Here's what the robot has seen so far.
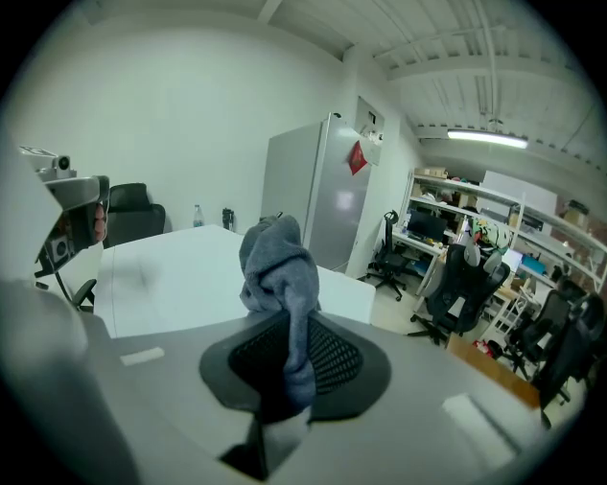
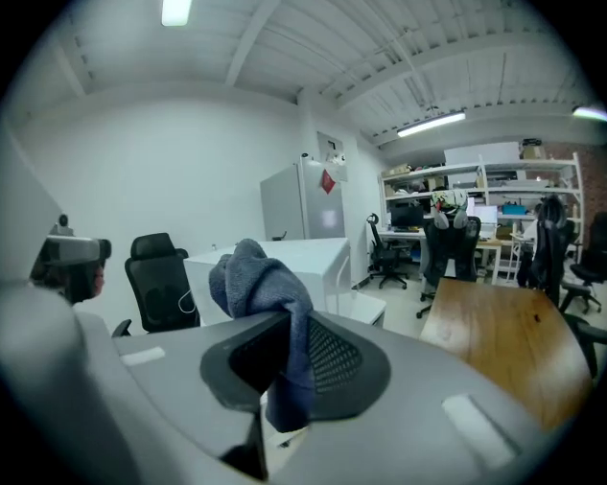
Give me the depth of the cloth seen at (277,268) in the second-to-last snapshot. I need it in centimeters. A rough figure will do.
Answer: 11
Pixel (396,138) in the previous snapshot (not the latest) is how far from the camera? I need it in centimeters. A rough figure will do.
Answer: 139
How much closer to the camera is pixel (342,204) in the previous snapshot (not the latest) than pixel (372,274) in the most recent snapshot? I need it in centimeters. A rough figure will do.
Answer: 154
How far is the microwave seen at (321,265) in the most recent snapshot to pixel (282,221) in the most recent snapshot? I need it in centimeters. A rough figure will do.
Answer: 93
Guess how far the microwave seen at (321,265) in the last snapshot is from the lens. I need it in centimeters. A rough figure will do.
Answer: 23
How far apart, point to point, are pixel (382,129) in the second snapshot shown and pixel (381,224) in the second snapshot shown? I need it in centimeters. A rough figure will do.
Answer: 207
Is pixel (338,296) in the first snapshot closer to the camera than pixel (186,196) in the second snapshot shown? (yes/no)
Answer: yes
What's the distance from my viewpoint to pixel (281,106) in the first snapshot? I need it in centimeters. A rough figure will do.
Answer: 89
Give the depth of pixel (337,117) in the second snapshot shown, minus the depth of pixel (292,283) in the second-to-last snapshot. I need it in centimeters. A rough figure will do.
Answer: 155
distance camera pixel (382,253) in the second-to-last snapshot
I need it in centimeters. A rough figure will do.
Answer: 180
